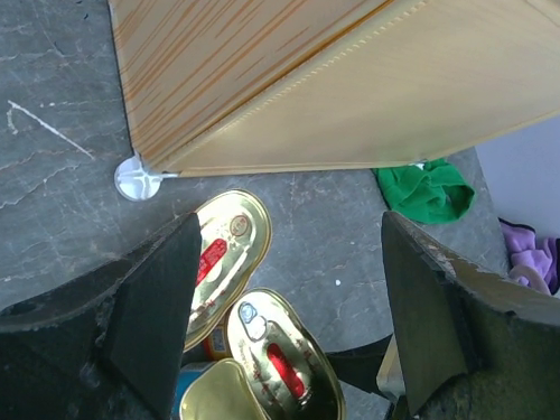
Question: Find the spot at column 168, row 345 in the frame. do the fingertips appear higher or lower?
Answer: higher

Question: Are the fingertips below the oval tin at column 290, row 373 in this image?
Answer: no

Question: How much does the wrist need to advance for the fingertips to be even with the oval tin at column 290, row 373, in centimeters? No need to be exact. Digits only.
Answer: 1

